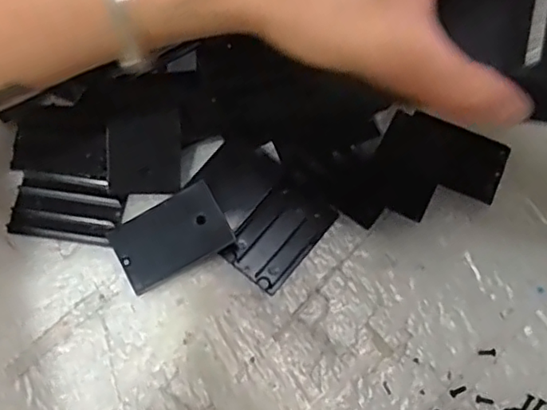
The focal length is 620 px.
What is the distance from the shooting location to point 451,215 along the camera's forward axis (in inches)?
12.62

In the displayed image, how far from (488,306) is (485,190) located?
0.203 ft

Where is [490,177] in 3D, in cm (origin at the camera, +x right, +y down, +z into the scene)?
(11.5, -1.4, 33.0)

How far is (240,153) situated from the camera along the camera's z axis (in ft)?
1.072

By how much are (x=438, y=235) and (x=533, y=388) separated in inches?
3.36

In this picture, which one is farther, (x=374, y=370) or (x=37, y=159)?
(x=37, y=159)

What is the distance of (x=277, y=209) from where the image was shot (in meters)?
0.320

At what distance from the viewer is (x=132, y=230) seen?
0.307 m

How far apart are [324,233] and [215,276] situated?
60 millimetres

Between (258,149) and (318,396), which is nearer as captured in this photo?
(318,396)

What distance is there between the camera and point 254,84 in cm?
32.3

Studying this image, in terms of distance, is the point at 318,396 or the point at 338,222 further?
the point at 338,222

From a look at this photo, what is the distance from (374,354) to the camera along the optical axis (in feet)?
0.973

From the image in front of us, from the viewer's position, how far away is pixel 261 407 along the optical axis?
286 millimetres

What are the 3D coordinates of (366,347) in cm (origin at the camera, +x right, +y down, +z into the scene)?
(4.5, 6.9, 29.8)

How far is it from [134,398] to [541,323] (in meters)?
0.201

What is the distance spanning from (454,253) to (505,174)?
0.053m

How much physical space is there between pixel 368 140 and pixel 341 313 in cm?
9.4

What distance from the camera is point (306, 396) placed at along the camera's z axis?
0.288 metres

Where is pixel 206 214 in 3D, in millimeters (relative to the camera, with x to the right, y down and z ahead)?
(-33, 5, 306)

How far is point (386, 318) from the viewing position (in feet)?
0.993
